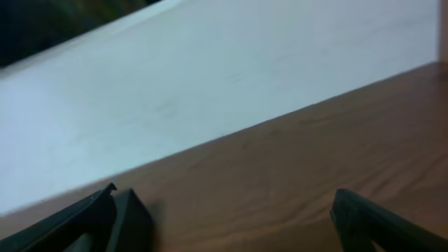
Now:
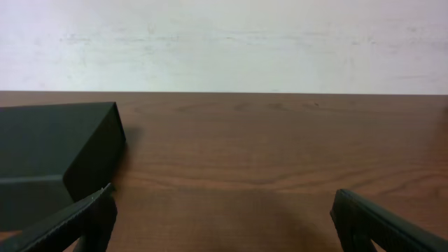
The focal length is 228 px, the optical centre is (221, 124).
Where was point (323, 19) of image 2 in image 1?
[287, 42]
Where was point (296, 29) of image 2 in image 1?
[267, 60]
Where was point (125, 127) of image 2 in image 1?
[147, 204]
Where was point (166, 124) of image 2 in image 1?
[183, 188]
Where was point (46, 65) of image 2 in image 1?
[64, 168]
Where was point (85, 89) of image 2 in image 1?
[103, 177]
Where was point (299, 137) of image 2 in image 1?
[306, 158]
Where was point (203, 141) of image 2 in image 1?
[220, 194]
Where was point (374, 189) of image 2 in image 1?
[393, 189]
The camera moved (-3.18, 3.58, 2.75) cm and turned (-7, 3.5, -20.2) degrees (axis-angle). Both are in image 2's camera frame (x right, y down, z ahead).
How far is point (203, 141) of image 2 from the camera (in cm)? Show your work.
Same point in image 1: (220, 194)
Lens distortion: small
Without the rotation = (220, 194) rotated by (7, -3.5, 20.2) degrees = (188, 158)
Shift in y = 158 - 141 = 17 px
Pixels from centre = 158 - 124 = 34 px
Depth = (focal length * move down - pixels from centre * move ahead) / shift = (228 * 3.58 - 34 * 2.75) / 17 = (816.24 - 93.5) / 17 = 722.74 / 17 = 42.5 cm
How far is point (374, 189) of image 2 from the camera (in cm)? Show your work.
Same point in image 1: (393, 189)
Lens distortion: small
Without the rotation = (393, 189) rotated by (7, -3.5, 20.2) degrees = (341, 207)
Shift in x = 341 - 374 = -33 px
Pixels from centre = 341 - 221 = 120 px
Depth = (focal length * move right - pixels from centre * move ahead) / shift = (228 * (-3.18) - 120 * 2.75) / (-33) = (-725.04 - 330) / (-33) = -1055.04 / (-33) = 32.0 cm
